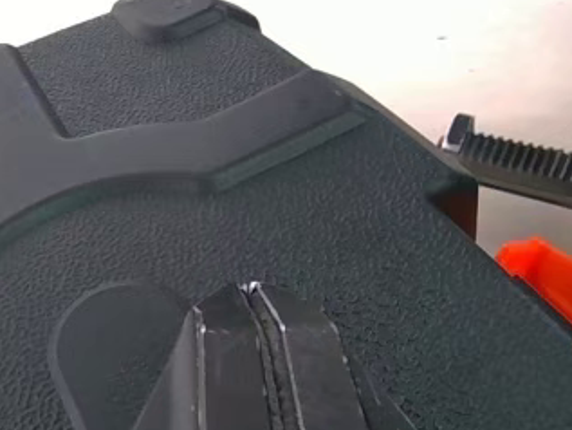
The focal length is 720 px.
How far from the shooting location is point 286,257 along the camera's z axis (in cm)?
12.1

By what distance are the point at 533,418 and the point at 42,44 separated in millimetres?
145

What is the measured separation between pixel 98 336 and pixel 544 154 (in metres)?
0.115

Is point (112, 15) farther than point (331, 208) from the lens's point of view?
Yes

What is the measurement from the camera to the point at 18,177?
0.456 ft

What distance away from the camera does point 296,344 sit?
0.073m

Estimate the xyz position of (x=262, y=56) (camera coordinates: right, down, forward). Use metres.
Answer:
(-0.006, -0.037, 0.170)

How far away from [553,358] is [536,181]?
0.073 meters

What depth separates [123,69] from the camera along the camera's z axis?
170mm

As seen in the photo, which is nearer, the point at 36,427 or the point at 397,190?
the point at 36,427

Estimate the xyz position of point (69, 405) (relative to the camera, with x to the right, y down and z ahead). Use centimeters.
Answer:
(-3.2, 2.8, 10.0)

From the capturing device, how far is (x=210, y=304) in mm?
82

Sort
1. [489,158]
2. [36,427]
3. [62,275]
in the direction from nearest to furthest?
[36,427]
[62,275]
[489,158]

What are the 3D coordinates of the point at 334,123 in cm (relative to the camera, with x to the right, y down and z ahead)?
(0.9, -1.8, 14.3)

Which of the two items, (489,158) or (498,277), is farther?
(489,158)

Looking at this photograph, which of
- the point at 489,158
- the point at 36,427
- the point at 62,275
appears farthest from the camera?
the point at 489,158

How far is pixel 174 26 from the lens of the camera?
176mm

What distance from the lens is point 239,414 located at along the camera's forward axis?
2.46 inches

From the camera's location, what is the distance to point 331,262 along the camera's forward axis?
0.120m

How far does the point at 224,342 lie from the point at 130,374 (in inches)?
1.51

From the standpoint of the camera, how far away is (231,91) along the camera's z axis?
16.0 cm

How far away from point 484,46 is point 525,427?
7.15 inches

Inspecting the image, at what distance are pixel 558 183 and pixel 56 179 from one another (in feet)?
0.364
